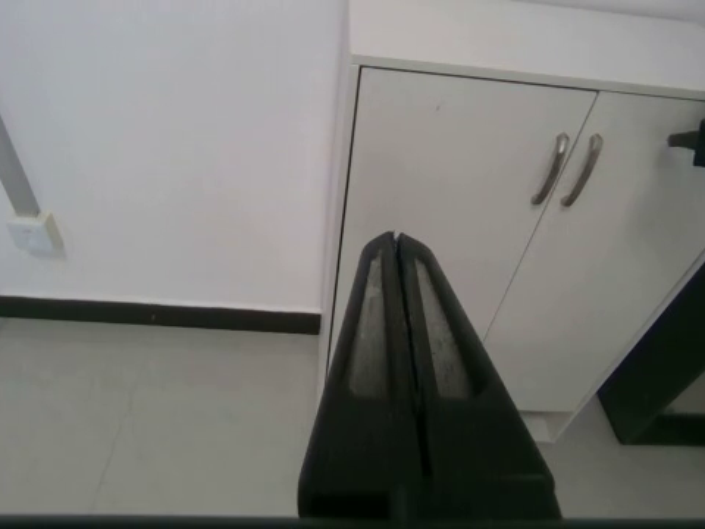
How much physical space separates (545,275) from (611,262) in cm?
7.4

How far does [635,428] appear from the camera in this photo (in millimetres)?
806

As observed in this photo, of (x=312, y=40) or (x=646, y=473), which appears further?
(x=646, y=473)

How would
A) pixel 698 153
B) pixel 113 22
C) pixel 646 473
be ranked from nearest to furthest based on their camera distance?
pixel 698 153 < pixel 113 22 < pixel 646 473

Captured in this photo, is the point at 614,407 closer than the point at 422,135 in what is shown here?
No

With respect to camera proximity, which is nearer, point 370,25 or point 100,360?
point 370,25

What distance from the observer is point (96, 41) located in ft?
1.922

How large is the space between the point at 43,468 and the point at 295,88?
683mm

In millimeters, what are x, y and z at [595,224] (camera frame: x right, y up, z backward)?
(255, 43, -501)

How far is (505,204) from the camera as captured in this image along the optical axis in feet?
1.569

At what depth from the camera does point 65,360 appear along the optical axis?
0.860 meters

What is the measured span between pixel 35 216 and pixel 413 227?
24.07 inches

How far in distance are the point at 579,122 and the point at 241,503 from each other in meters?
0.683

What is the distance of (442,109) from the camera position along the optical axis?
1.324ft

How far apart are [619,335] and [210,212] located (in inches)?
24.33

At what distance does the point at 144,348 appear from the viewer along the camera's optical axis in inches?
35.03

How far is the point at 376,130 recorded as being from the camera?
0.412 meters

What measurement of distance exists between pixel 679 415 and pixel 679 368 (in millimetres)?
152

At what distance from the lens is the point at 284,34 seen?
0.587 metres

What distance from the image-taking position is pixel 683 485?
826 mm

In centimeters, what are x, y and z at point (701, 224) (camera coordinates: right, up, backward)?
(37.1, 4.3, -50.5)

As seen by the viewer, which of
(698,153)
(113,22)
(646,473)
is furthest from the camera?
(646,473)

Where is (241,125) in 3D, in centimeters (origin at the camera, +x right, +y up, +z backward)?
(-15.3, 19.1, -66.3)
